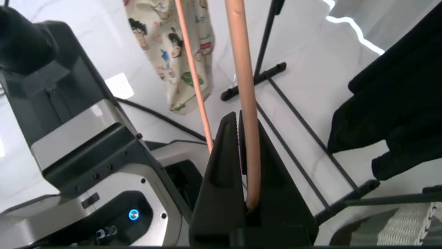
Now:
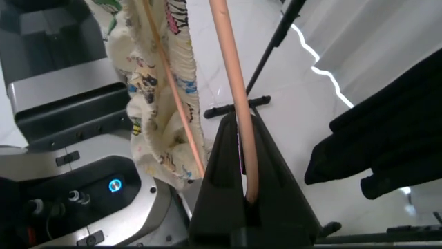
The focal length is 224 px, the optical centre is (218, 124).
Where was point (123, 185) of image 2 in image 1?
[139, 213]
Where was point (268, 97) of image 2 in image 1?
[284, 64]
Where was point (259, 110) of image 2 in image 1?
[275, 80]
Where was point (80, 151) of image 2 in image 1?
[98, 192]
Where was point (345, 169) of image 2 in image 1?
[365, 139]
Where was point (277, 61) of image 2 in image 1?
[287, 19]
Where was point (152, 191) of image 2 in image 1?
[163, 216]
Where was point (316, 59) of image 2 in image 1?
[331, 7]
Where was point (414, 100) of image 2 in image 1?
[431, 58]
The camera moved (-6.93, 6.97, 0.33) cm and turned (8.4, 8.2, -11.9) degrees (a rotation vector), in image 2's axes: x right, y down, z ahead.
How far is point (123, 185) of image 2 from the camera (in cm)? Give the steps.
Same point in image 1: (139, 213)
Lens distortion: small
Corrected for the turn = (139, 213) rotated by (-8.4, -8.2, 11.9) degrees = (70, 237)
Parallax in x = 70 - 123 = -53 px
Pixels from centre = 70 - 218 = -148 px
Depth = (focal length * move right - pixels from centre * move ahead) / parallax = (224 * (-6.93) - (-148) * 0.33) / (-53) = (-1552.32 - (-48.84)) / (-53) = -1503.48 / (-53) = 28.4 cm
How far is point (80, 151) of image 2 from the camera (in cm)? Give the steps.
Same point in image 1: (98, 192)
Lens distortion: small
Corrected for the turn = (98, 192) rotated by (-8.4, -8.2, 11.9) degrees = (28, 204)
Parallax in y = 204 - 151 = 53 px
Pixels from centre = 204 - 124 = 80 px
Depth = (focal length * move down - pixels from centre * move ahead) / parallax = (224 * 6.97 - 80 * 0.33) / 53 = (1561.28 - 26.4) / 53 = 1534.88 / 53 = 29.0 cm
